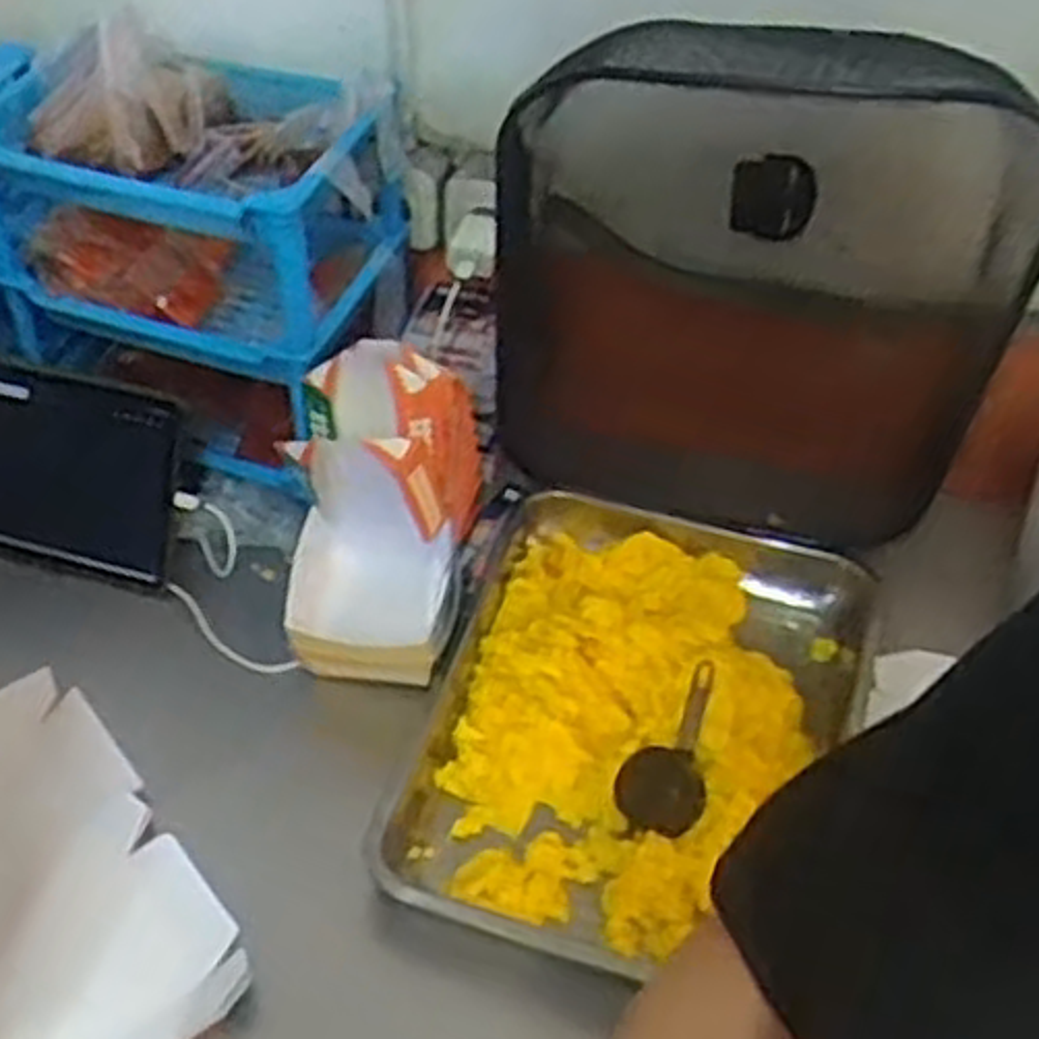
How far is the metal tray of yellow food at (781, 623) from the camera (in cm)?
94.6
